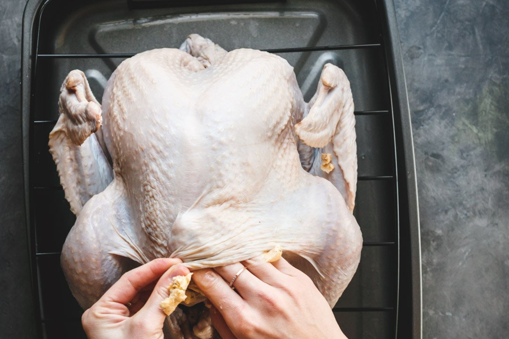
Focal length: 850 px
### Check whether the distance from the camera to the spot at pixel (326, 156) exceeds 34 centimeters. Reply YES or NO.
YES

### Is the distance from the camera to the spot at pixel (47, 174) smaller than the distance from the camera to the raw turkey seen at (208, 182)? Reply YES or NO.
NO

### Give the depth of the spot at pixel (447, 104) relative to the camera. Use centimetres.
90.1

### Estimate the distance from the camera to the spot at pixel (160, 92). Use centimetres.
70.2

